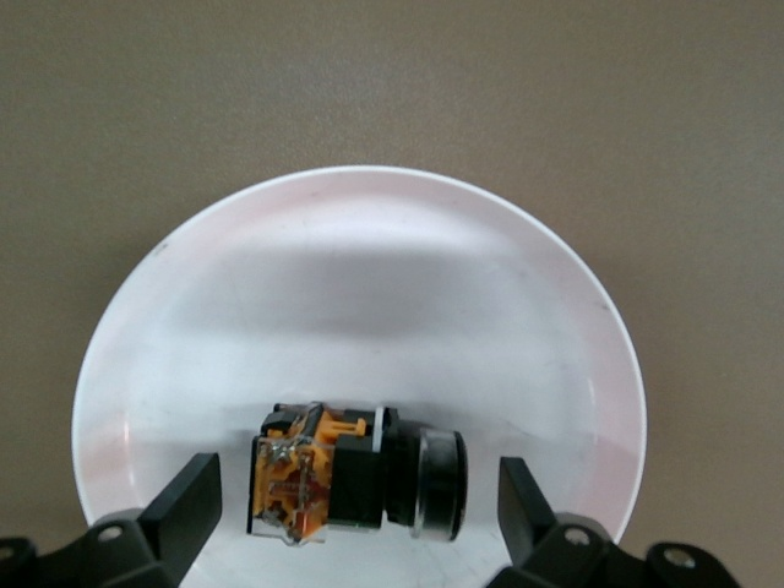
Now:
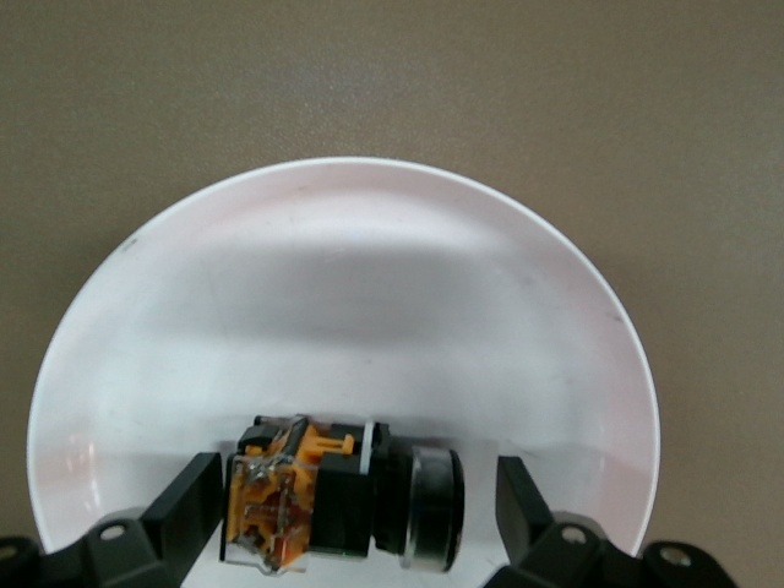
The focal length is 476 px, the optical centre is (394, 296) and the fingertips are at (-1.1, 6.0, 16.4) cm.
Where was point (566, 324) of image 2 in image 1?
[559, 314]
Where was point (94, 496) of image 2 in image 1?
[130, 478]
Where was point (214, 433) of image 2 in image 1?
[237, 420]
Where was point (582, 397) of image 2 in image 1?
[574, 382]
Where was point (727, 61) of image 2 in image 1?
[702, 68]
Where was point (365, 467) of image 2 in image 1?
[376, 446]
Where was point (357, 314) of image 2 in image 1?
[366, 308]
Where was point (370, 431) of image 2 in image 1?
[381, 415]
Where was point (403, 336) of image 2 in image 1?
[409, 327]
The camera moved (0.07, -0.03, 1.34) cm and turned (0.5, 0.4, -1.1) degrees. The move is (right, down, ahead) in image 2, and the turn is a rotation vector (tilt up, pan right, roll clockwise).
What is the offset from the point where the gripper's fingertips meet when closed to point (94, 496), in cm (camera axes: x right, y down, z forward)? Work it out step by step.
Match in image 1: (130, 478)
Lens distortion: small
Without the rotation = (130, 478) rotated by (-0.5, -0.4, 1.1) degrees = (121, 478)
Parallax in x = 121 - 94 = 27 px
Pixels from centre = 121 - 394 = -273 px
Depth = (focal length * move right - pixels from centre * move ahead) / parallax = (476 * 0.07 - (-273) * 1.34) / 27 = (33.32 - (-365.82)) / 27 = 399.14 / 27 = 14.8 cm
Right of the camera ~ -9.5 cm
Down from the camera ~ 6.3 cm
From the fingertips = (right, down, depth) - fingertips = (-9.5, 6.3, 14.8) - (-1.1, 6.0, 16.4) = (-8.4, 0.3, -1.6) cm
Between the fingers? no
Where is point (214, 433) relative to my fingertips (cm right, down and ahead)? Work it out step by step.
Match in image 1: (237, 420)
Lens distortion: small
Without the rotation = (237, 420) rotated by (-0.5, -0.4, 1.1) degrees = (231, 422)
Parallax in x = 231 - 214 = 17 px
Pixels from centre = 231 - 394 = -163 px
Depth = (focal length * move right - pixels from centre * move ahead) / parallax = (476 * 0.07 - (-163) * 1.34) / 17 = (33.32 - (-218.42)) / 17 = 251.74 / 17 = 14.8 cm
Right of the camera = (x - centre x) * depth / focal length = (214 - 394) * 14.8 / 476 = -5.6 cm
Down from the camera = (y - centre y) * depth / focal length = (433 - 296) * 14.8 / 476 = 4.3 cm
From the fingertips = (right, down, depth) - fingertips = (-5.6, 4.3, 14.8) - (-1.1, 6.0, 16.4) = (-4.5, -1.7, -1.6) cm
Between the fingers? no
